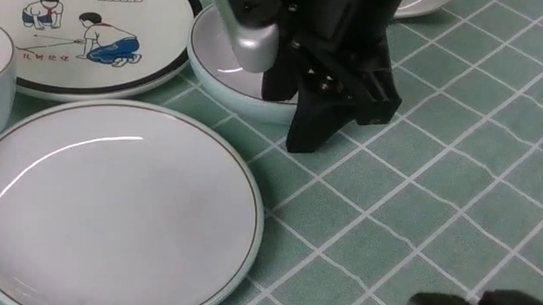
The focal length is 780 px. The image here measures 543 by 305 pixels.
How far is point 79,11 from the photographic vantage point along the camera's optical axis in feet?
1.99

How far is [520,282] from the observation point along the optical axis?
49.8 centimetres

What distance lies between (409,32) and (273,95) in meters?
0.18

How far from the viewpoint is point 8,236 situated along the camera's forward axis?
441 mm

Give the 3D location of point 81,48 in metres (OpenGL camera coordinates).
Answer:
(-0.142, 0.079, -0.576)

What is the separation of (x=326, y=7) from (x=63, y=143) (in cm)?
18.7

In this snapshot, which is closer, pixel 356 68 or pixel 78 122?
pixel 356 68

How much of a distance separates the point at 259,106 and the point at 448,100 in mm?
154

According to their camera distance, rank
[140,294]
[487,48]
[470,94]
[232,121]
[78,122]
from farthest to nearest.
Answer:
1. [487,48]
2. [470,94]
3. [232,121]
4. [78,122]
5. [140,294]

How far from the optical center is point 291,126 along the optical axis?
528mm

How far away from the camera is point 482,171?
561mm

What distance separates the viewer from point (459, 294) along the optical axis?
0.48 m

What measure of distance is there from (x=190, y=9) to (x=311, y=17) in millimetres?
171

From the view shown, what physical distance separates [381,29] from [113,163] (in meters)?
0.18

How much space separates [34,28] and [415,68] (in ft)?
0.98

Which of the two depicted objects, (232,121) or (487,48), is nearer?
(232,121)

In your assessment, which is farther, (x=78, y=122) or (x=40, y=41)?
(x=40, y=41)

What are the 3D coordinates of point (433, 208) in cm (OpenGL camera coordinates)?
(10.4, -3.6, -52.9)

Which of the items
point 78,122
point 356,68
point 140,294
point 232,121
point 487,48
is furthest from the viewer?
point 487,48

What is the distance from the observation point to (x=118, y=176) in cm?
49.2

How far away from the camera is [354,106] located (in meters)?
0.48

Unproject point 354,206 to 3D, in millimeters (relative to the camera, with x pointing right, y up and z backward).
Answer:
(53, -35, -518)

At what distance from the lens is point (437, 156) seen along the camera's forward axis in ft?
1.85
